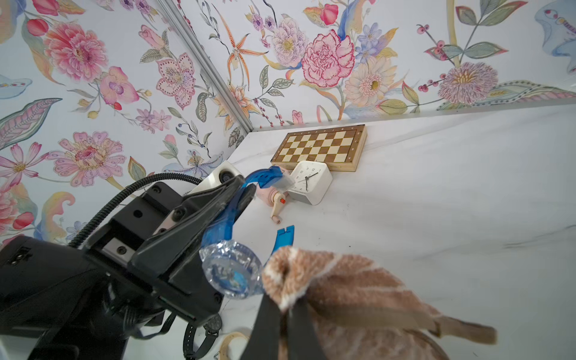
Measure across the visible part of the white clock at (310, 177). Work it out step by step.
Physical size ≈ 9.5 cm
Edge pixels: (304, 202), (315, 161)
Size in pixels = sqrt((315 - 304)^2 + (202 - 161)^2) = 42 px
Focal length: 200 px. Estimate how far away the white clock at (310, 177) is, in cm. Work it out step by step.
Depth = focal length * physical size / size in pixels = 200 * 9.5 / 42 = 45.2 cm
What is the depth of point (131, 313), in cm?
14.3
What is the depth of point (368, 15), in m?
0.43
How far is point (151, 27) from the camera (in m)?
0.64
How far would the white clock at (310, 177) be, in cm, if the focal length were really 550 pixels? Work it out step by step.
Depth = focal length * physical size / size in pixels = 550 * 9.5 / 42 = 124.4 cm
